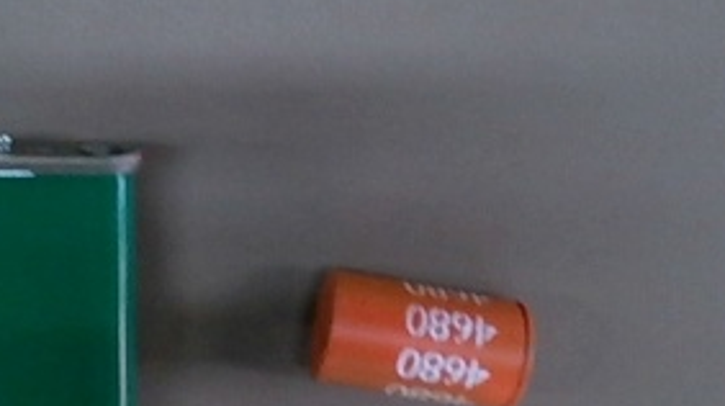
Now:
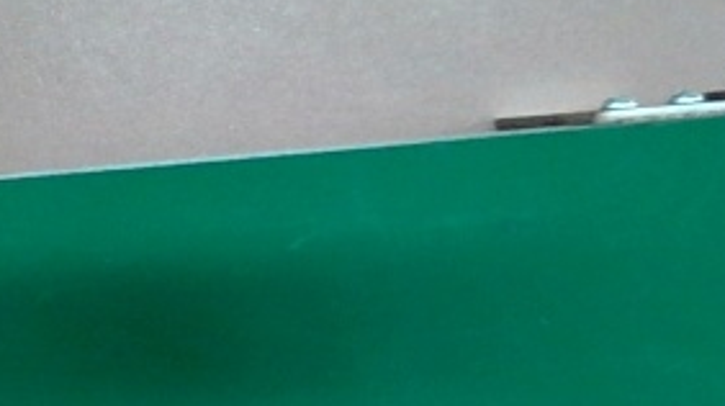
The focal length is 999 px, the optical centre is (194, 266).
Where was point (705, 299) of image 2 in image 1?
out of view
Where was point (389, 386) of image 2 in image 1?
out of view
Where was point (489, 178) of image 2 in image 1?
out of view
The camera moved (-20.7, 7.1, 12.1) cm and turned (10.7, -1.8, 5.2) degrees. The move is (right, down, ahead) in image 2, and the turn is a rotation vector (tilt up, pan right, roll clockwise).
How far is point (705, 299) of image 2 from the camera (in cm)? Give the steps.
Match in image 1: out of view, so can't triangulate
Depth ≈ 21.3 cm
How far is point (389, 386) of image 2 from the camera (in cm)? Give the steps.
Match in image 1: out of view, so can't triangulate
Depth ≈ 21.8 cm
